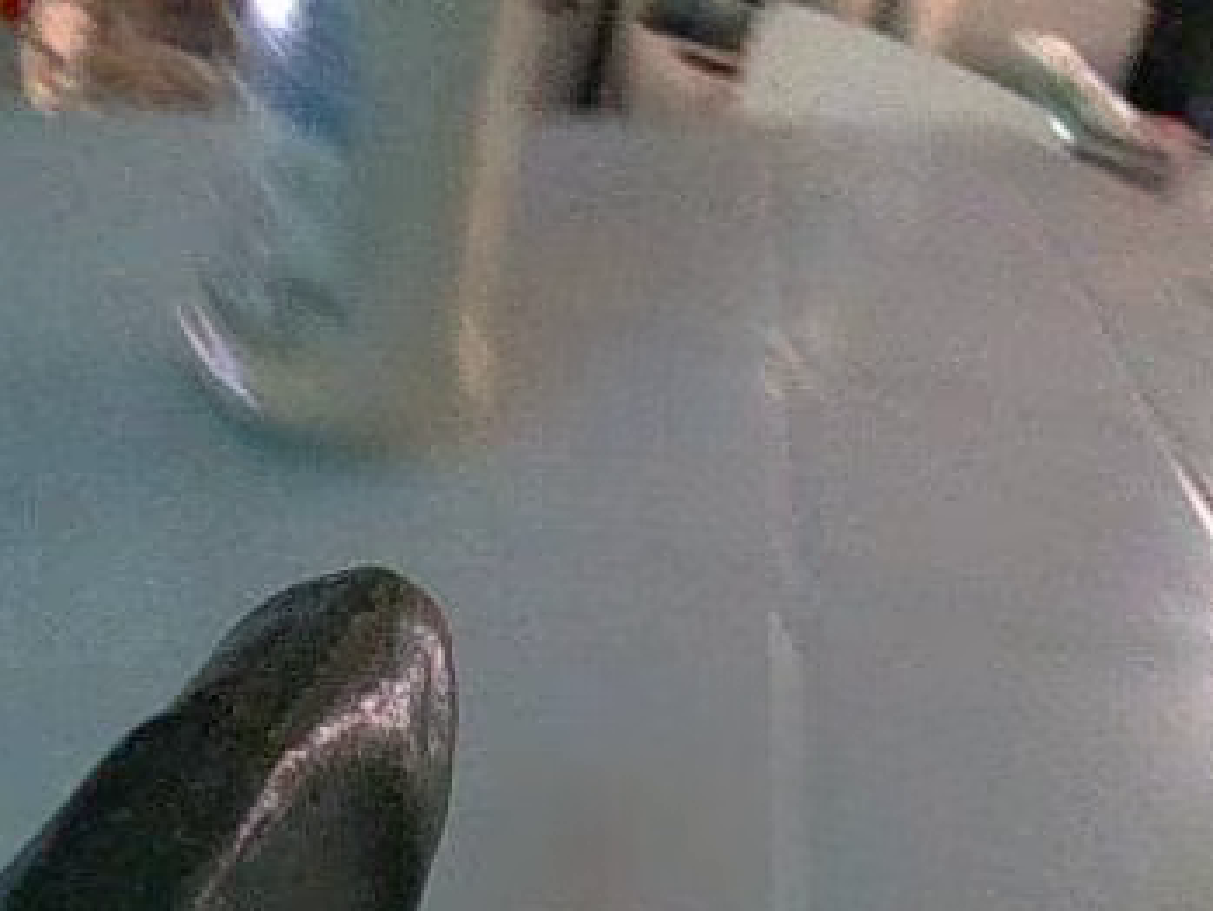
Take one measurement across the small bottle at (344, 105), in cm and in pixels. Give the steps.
Real span ≈ 4.3 cm
Edges: (237, 97), (518, 119)
Apparent span = √((518 − 237)² + (119 − 97)²) = 282 px
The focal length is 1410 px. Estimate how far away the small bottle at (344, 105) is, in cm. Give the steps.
Depth = focal length × real span / apparent span = 1410 × 4.3 / 282 = 21.5 cm
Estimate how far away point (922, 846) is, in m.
0.202
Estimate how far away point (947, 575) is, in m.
0.274
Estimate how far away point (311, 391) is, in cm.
23.2
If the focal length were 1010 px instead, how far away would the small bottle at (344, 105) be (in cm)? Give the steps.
Depth = focal length × real span / apparent span = 1010 × 4.3 / 282 = 15.4 cm
